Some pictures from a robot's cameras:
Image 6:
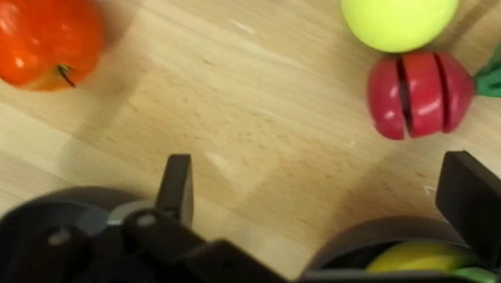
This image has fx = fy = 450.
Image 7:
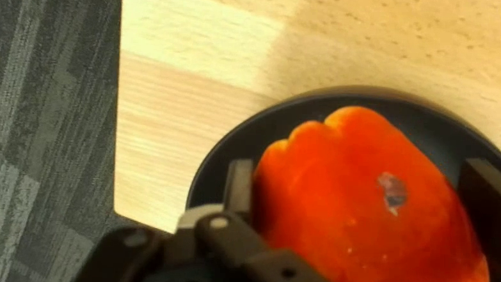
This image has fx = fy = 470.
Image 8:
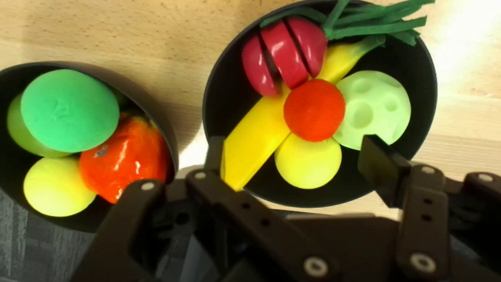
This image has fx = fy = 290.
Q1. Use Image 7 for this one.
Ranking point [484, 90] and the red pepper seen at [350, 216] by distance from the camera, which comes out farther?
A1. point [484, 90]

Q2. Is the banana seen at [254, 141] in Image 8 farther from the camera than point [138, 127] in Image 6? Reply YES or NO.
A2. NO

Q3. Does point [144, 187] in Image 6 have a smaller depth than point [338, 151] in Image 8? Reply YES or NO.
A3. NO

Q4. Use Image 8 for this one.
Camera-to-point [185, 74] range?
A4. about 276mm

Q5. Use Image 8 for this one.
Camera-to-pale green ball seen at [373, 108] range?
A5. about 218mm

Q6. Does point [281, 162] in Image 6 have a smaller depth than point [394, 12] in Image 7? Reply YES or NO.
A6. NO

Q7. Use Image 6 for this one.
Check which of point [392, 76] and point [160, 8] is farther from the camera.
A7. point [160, 8]

